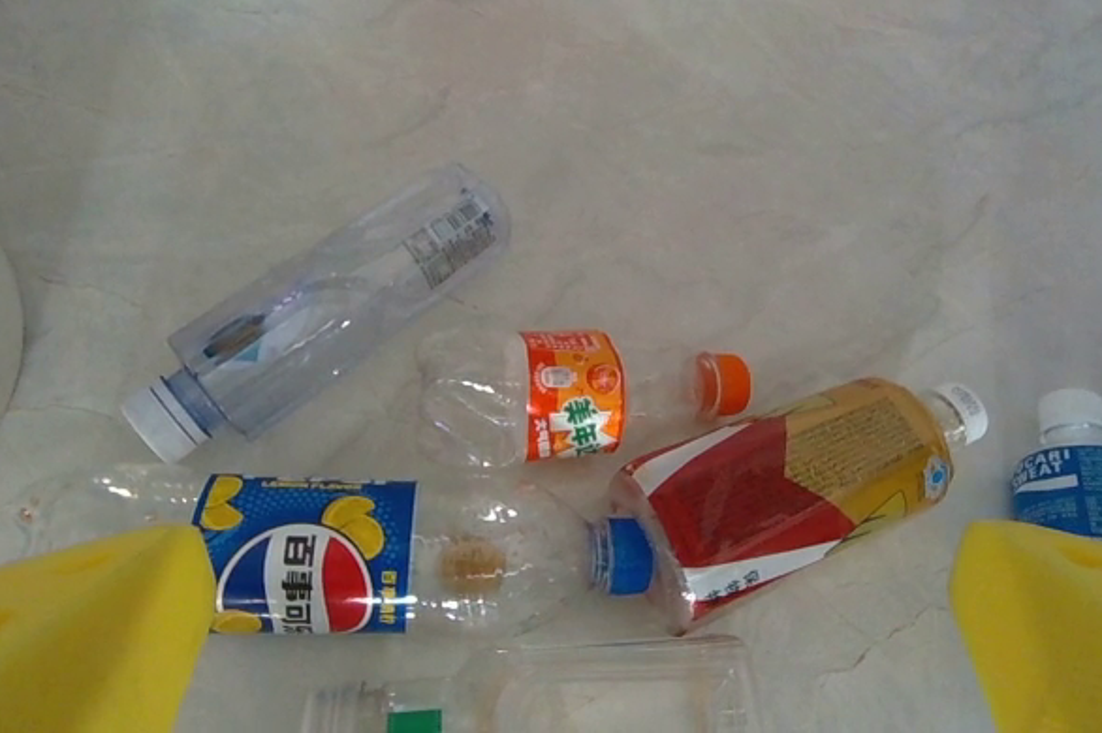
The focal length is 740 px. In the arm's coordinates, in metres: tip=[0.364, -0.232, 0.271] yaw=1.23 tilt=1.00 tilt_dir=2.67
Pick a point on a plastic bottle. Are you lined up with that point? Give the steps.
Plastic bottle: pixel (303, 324)
Spot straight below the gripper: (458, 667)
Gap right in the picture ~ -0.077 m
Gap up in the picture ~ 0.128 m
Picture right, in the arm's axes = (cos(yaw), sin(yaw)) = (cos(1.23), sin(1.23)) = (0.334, 0.942)
Picture up, in the arm's axes = (-sin(yaw), cos(yaw)) = (-0.942, 0.334)
Move = gap right * picture right + gap up * picture up = -0.077 * (0.334, 0.942) + 0.128 * (-0.942, 0.334) = (-0.146, -0.030) m
Target = tip + move = (0.364, -0.232) + (-0.146, -0.030) = (0.218, -0.262) m
Length of the move = sqrt((-0.146)**2 + (-0.030)**2) = 0.149 m
Lined up (within 0.02 m)? 0.149 >= 0.02, so no
